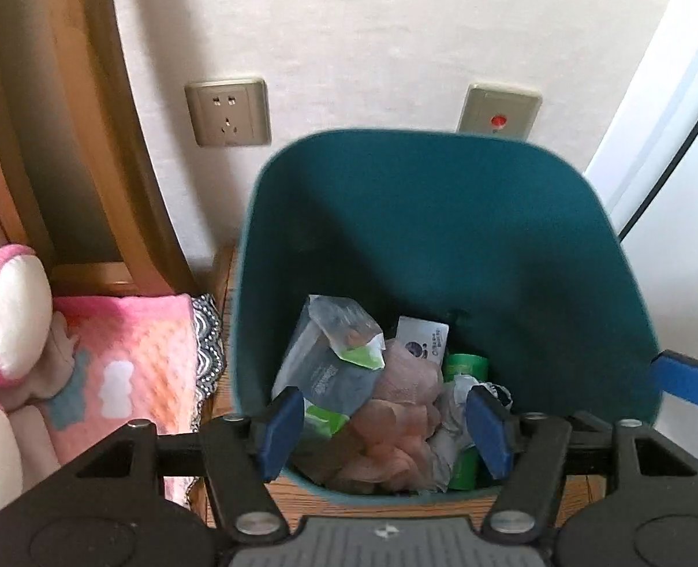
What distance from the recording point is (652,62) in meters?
0.314

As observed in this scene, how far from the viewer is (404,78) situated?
0.370m

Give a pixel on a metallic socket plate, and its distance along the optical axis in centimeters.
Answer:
(227, 111), 39.3 centimeters

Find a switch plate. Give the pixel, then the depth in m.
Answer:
[500, 110], 0.401 m

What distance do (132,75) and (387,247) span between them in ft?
0.949

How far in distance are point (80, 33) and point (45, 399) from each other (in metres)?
0.398

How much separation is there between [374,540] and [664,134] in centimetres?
48.4

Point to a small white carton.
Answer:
(422, 341)

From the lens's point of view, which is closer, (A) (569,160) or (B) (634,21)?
(B) (634,21)

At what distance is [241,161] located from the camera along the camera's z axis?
1.503ft

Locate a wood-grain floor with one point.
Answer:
(391,508)

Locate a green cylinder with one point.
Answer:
(466, 367)

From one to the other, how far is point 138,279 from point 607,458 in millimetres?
459

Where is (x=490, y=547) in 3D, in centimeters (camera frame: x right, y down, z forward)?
(2.0, 3.8, 5.2)

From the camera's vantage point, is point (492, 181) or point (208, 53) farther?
point (208, 53)

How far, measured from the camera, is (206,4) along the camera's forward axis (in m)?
0.288

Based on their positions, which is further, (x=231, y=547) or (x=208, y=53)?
(x=208, y=53)

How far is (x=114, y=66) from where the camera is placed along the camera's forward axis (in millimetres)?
268

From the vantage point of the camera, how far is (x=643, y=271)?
0.442m

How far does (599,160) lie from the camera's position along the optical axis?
442 mm

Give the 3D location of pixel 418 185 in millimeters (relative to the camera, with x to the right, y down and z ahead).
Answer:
(45, -65, 280)

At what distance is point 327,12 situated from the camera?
1.008ft
